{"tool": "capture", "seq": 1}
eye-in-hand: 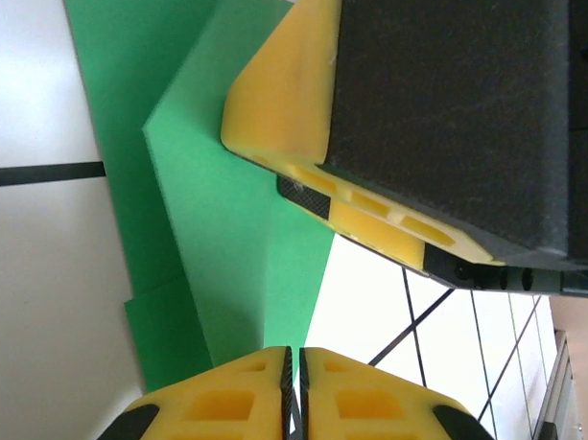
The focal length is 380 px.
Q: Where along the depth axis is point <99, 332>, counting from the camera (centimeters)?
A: Around 9.0 centimetres
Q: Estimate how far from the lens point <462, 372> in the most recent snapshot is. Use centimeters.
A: Around 25.6 centimetres
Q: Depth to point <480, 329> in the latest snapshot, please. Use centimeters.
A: Around 29.2 centimetres
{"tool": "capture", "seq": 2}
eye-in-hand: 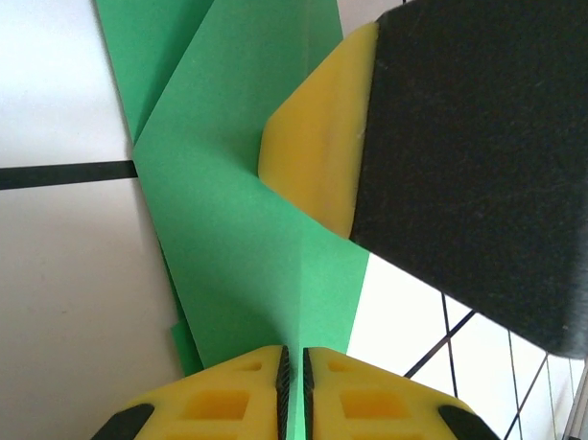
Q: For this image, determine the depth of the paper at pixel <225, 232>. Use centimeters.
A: Around 9.0 centimetres
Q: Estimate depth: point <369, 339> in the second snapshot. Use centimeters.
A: Around 14.8 centimetres
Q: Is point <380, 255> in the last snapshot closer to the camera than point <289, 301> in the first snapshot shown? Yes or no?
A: Yes
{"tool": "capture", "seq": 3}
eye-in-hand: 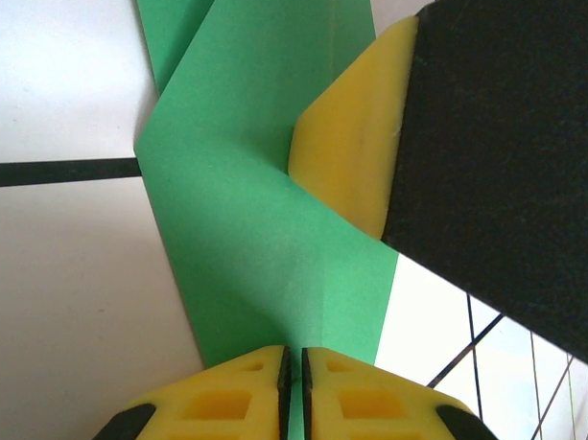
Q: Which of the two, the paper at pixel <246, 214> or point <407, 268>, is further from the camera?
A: Point <407, 268>
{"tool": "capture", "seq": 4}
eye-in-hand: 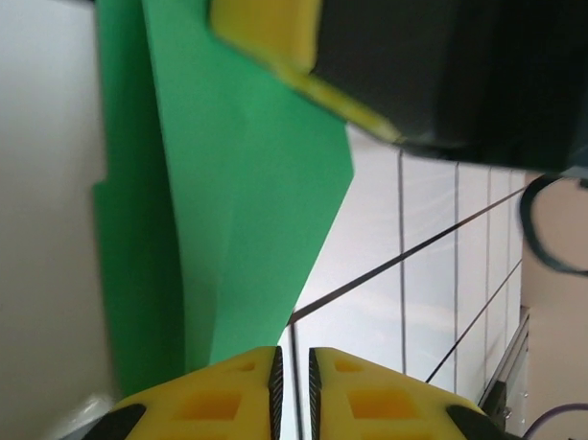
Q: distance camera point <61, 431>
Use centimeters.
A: Around 8.5 centimetres
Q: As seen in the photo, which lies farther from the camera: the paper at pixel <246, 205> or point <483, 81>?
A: The paper at pixel <246, 205>
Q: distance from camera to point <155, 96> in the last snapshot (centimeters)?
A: Around 9.9 centimetres
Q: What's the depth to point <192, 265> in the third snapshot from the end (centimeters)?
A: Around 8.9 centimetres
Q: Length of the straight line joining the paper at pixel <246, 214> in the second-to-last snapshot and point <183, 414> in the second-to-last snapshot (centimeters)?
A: Around 4.7 centimetres
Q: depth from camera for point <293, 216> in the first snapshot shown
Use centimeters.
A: Around 13.5 centimetres
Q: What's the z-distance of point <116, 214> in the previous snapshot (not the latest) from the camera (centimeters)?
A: Around 7.5 centimetres
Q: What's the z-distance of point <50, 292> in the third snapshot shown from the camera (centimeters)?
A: Around 6.6 centimetres
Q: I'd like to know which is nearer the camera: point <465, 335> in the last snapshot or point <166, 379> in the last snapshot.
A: Point <166, 379> in the last snapshot
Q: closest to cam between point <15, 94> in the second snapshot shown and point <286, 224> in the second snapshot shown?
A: Point <15, 94> in the second snapshot shown
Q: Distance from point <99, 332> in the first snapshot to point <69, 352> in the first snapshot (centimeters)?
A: Around 0.7 centimetres
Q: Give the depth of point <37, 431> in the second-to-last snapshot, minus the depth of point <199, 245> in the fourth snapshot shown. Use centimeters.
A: -4.6 centimetres
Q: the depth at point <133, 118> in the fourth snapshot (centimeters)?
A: Around 9.5 centimetres
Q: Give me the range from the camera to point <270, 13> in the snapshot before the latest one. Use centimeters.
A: Around 10.3 centimetres
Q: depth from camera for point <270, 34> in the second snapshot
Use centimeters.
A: Around 9.6 centimetres
